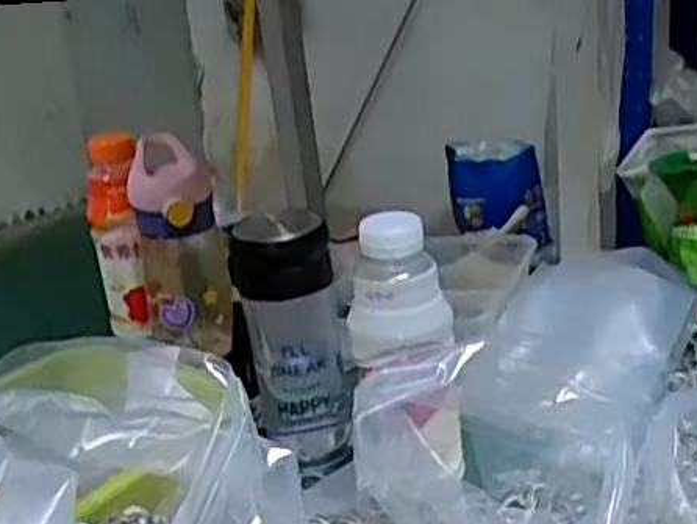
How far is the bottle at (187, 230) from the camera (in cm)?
80.9
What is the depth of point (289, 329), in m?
0.619
